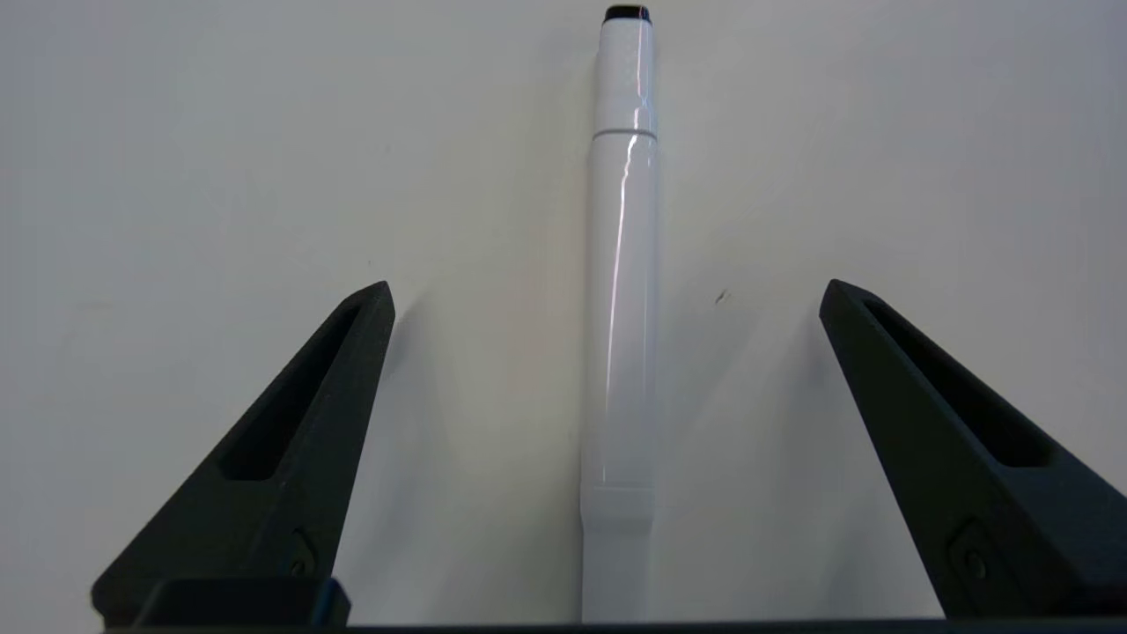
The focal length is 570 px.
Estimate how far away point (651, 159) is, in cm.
13.7
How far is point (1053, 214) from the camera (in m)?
0.141
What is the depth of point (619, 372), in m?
0.127
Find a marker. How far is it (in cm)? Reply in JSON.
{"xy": [616, 487], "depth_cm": 12.1}
